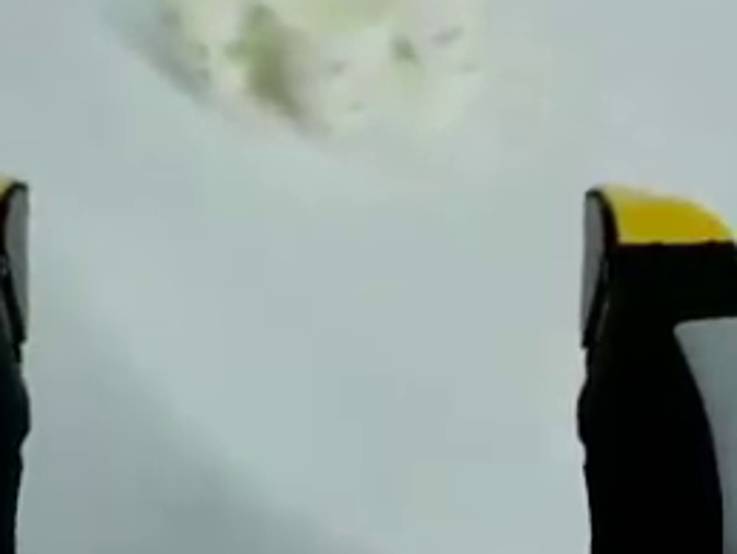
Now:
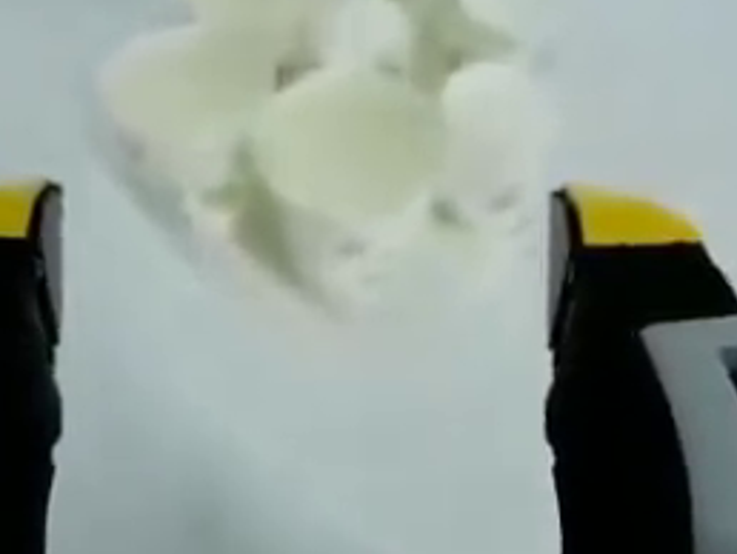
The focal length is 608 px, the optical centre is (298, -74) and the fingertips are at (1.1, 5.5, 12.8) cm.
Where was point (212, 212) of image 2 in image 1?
[229, 65]
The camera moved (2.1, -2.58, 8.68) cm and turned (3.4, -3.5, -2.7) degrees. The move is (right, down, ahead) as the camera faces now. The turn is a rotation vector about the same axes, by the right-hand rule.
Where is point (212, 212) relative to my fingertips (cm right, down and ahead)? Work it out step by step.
Same point in image 1: (229, 65)
Lens distortion: too large to triangulate
Depth by eye ≈ 24.7 cm
Right of the camera ≈ -3.8 cm
Down from the camera ≈ 12.7 cm
Offset = (right, down, depth) - fingertips = (-3.8, 12.7, 24.7) - (1.1, 5.5, 12.8) = (-4.9, 7.2, 11.9) cm
Between the fingers? no
